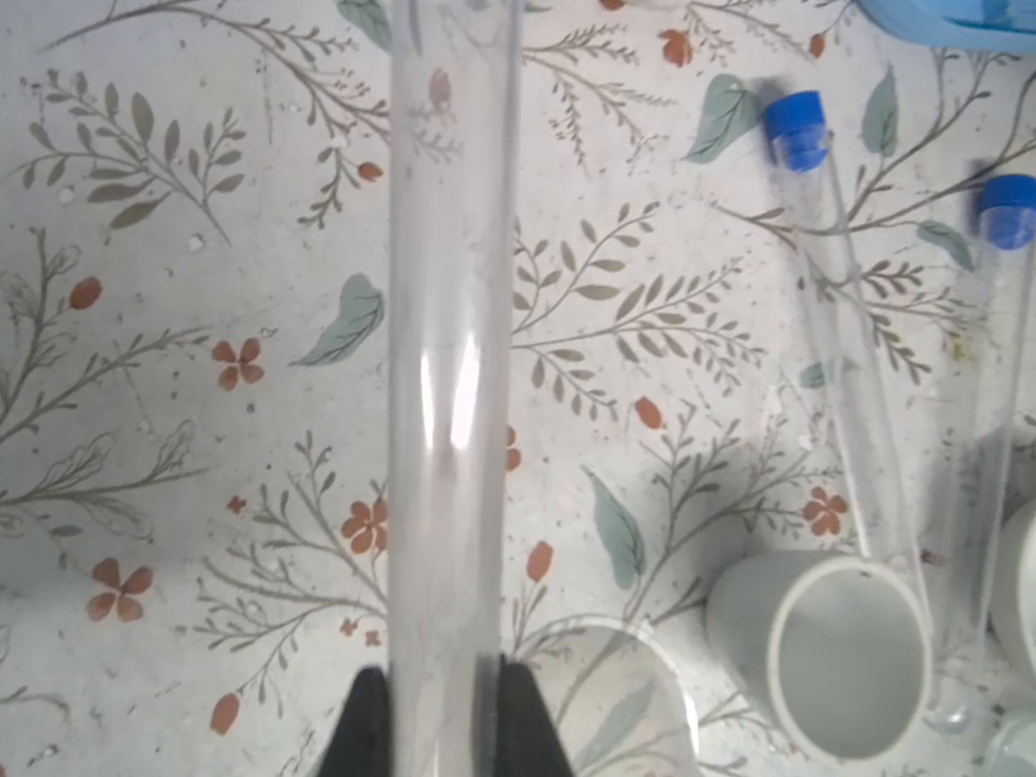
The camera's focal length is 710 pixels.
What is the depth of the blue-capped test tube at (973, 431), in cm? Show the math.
Real size ~ 16.1 cm
Edges: (937, 728), (1005, 175)
Size in pixels = sqrt((1005 - 937)**2 + (728 - 175)**2) = 557 px
Depth = focal length * real size / size in pixels = 710 * 16.1 / 557 = 20.5 cm
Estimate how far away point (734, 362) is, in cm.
20.9
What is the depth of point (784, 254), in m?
0.218
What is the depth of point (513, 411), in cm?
19.1
